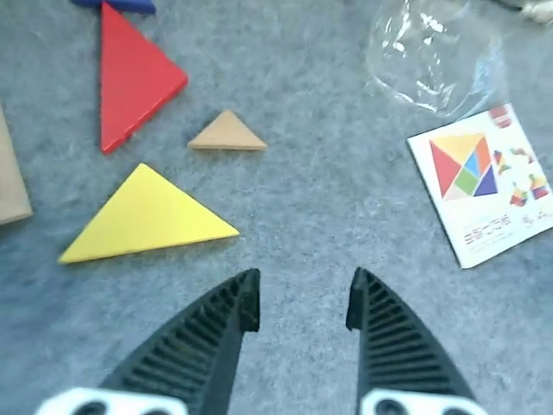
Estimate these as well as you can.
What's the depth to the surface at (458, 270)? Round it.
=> 28 cm
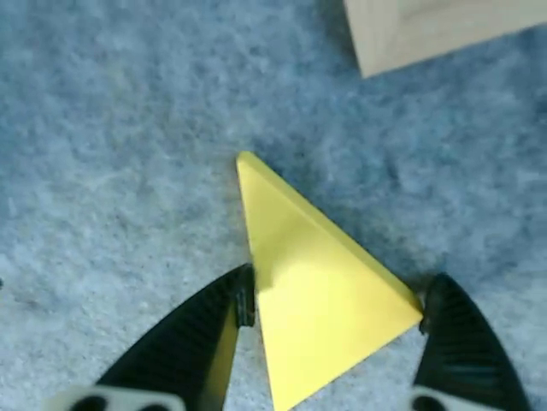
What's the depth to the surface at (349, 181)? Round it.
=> 11 cm
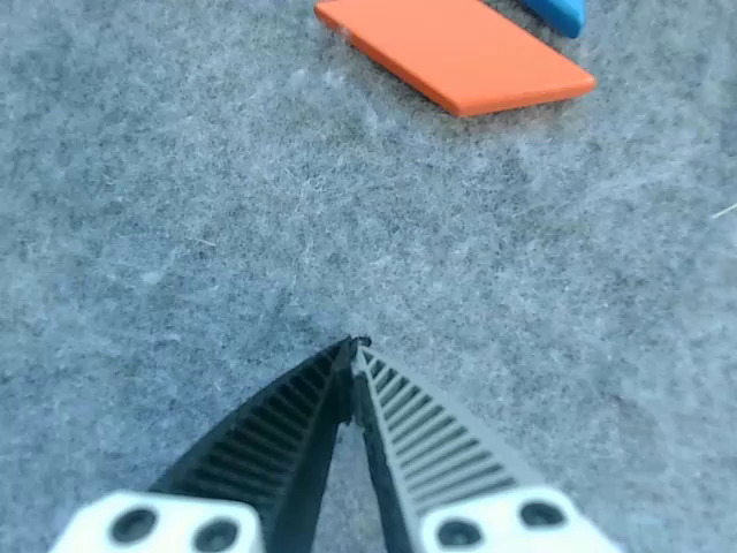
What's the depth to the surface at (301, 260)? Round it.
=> 14 cm
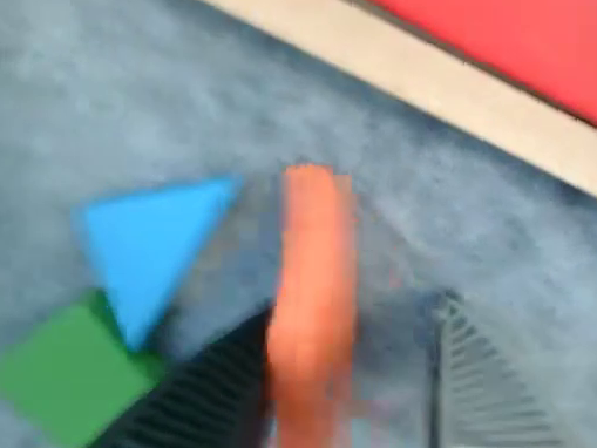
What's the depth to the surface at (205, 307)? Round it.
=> 13 cm
